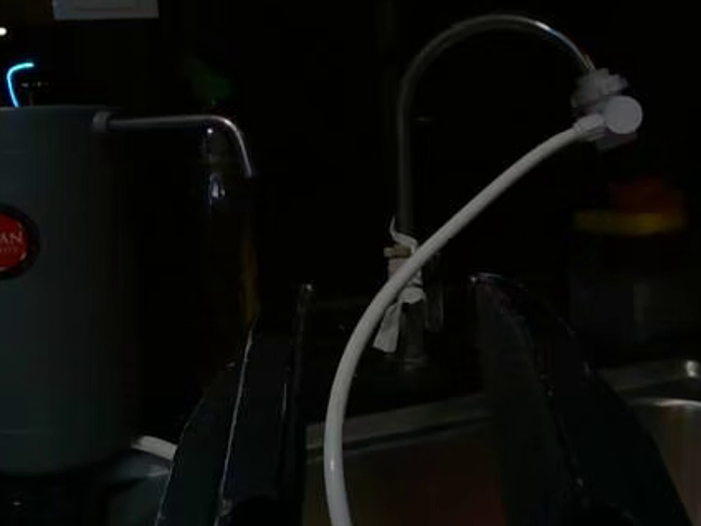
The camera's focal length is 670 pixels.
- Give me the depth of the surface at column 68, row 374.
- 430 mm.
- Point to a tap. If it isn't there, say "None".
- column 407, row 129
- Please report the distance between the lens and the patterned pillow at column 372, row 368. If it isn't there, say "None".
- None
